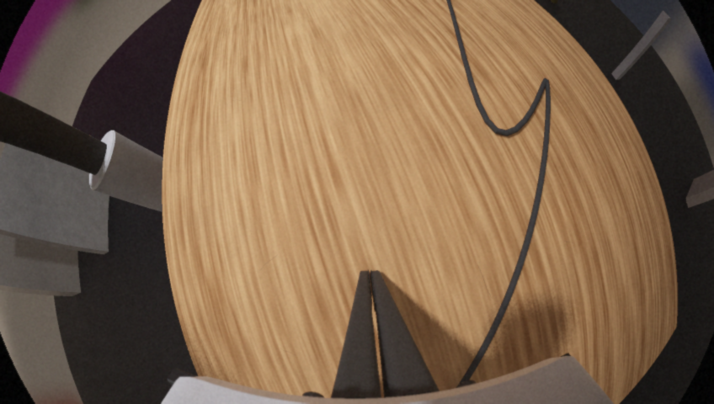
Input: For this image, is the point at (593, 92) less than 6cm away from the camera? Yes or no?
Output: No
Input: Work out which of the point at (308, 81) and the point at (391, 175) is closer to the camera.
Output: The point at (391, 175)
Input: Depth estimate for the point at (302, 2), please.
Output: 21.0cm
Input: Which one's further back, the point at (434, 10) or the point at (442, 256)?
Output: The point at (434, 10)
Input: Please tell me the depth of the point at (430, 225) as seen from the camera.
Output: 13.4cm
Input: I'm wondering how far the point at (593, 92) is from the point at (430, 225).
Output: 24.2cm
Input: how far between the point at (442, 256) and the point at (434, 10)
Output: 23.9cm
